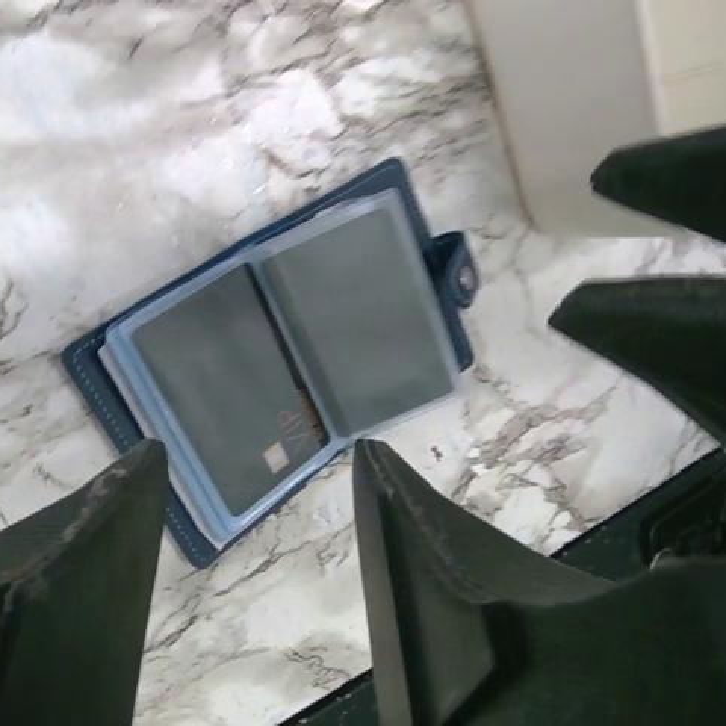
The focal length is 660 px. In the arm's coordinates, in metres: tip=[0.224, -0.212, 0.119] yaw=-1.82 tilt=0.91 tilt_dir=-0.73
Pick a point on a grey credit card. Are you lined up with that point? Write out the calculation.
Grey credit card: pixel (210, 347)
Where the gripper would land if lowered straight down: (136, 402)
Offset right in the image ~ 0.027 m
Offset up in the image ~ 0.018 m
Image right, in the arm's axes = (cos(yaw), sin(yaw)) = (cos(-1.82), sin(-1.82)) = (-0.247, -0.969)
Image up, in the arm's axes = (-sin(yaw), cos(yaw)) = (0.969, -0.247)
Move = offset right * image right + offset up * image up = 0.027 * (-0.247, -0.969) + 0.018 * (0.969, -0.247) = (0.011, -0.031) m
New position = tip + move = (0.224, -0.212) + (0.011, -0.031) = (0.235, -0.243) m
Distance to move = sqrt(0.011**2 + (-0.031)**2) = 0.033 m
Lined up (within 0.02 m)? 0.033 >= 0.02, so no
